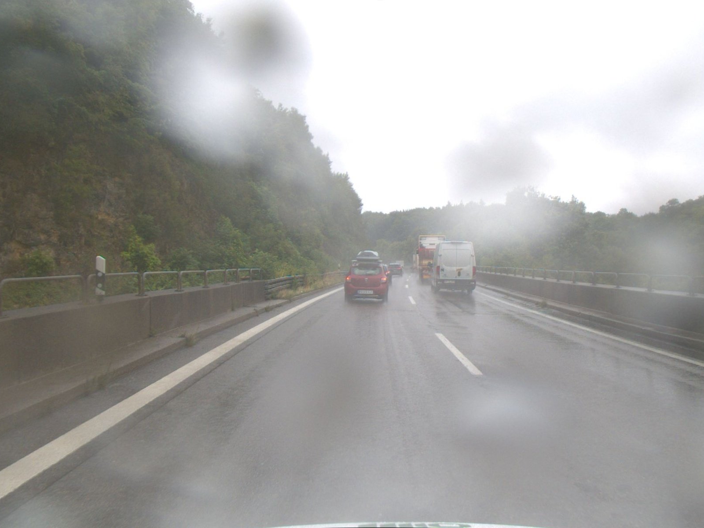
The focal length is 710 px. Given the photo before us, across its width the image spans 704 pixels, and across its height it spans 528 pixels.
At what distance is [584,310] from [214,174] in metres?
29.4

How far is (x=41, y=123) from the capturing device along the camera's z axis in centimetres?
2666

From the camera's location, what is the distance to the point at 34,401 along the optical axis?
7106 mm

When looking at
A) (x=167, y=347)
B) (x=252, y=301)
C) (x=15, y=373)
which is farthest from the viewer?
(x=252, y=301)

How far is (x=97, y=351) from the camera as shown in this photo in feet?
33.9

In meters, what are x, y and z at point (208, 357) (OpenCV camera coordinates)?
(-2.27, 1.42, 11.36)

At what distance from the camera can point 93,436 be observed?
6.28 m

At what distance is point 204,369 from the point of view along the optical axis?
397 inches

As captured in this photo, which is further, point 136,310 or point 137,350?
point 136,310

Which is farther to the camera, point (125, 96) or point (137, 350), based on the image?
point (125, 96)

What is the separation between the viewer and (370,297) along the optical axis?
26.7 meters

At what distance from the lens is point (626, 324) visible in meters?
17.1

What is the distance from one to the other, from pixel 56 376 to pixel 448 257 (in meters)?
26.9

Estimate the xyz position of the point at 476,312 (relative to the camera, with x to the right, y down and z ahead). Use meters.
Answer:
(5.99, 2.23, 34.07)

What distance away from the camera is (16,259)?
25148 millimetres

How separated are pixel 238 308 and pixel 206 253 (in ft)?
45.0

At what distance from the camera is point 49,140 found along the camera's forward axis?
28658 mm

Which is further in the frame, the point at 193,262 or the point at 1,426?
the point at 193,262

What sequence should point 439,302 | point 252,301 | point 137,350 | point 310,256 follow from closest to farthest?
point 137,350 → point 252,301 → point 439,302 → point 310,256

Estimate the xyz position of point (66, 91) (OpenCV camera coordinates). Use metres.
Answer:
(-11.89, -6.86, 30.01)

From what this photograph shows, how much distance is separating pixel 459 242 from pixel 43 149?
18519 millimetres

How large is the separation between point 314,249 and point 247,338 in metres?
49.0

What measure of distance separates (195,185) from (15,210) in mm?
14797
